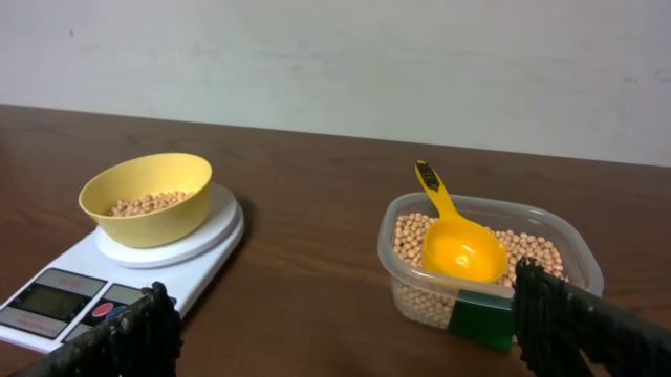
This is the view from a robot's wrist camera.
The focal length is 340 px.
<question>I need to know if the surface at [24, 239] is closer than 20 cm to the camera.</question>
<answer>No.</answer>
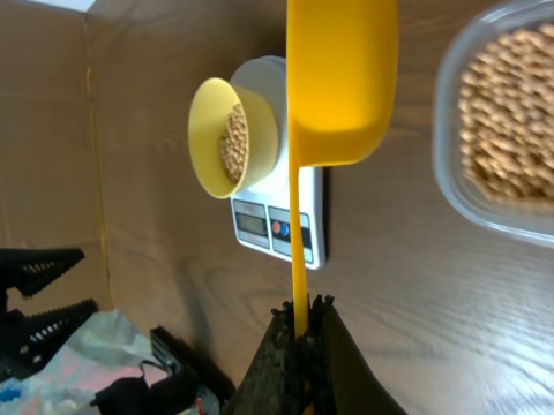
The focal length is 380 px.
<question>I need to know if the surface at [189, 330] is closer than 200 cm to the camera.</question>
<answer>Yes.</answer>
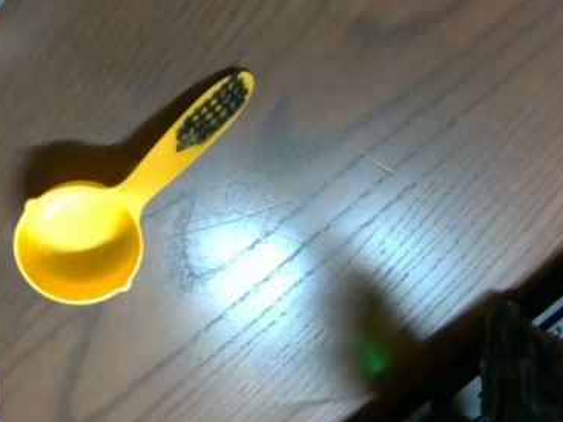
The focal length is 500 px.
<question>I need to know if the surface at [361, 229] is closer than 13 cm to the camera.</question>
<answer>No.</answer>
